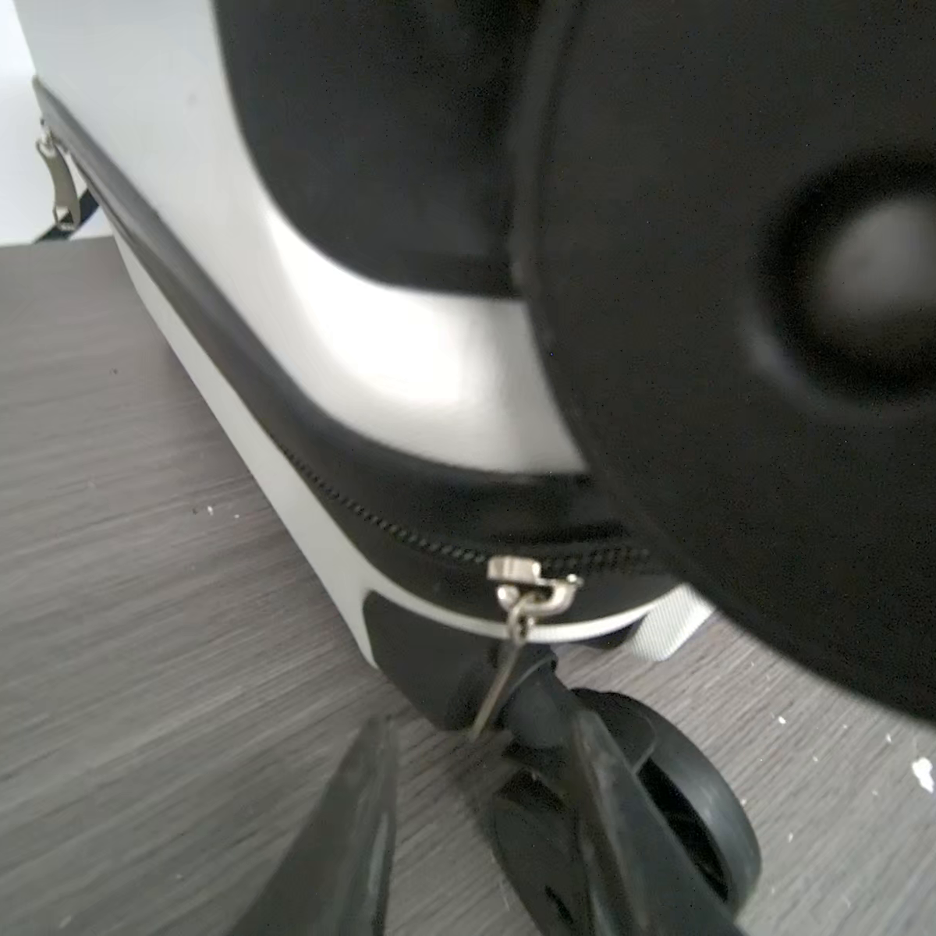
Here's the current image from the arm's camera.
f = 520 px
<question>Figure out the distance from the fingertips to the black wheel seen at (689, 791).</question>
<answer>6.2 centimetres.</answer>
